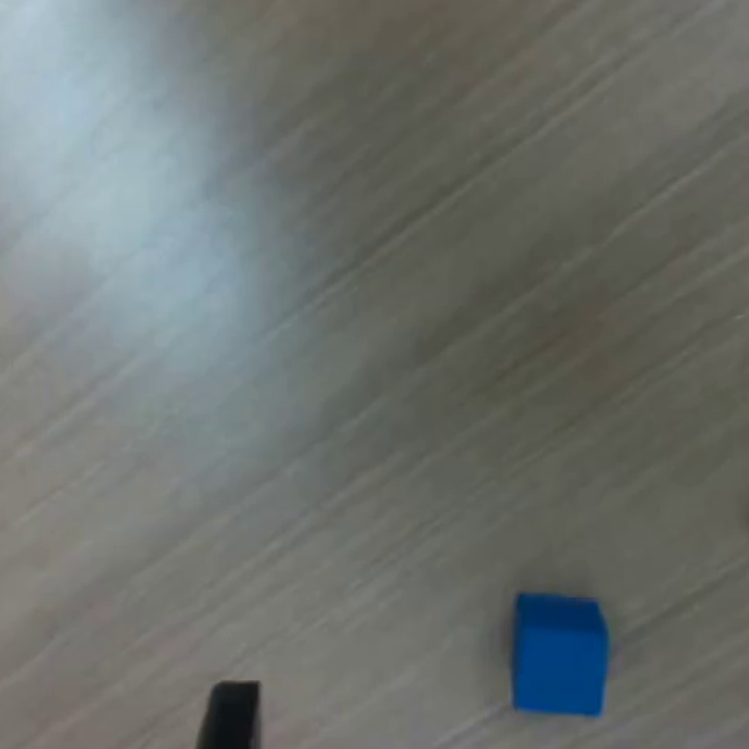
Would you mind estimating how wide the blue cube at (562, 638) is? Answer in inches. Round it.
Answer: I'd put it at 1 in.
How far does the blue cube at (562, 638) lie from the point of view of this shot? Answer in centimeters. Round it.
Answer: Its depth is about 28 cm.
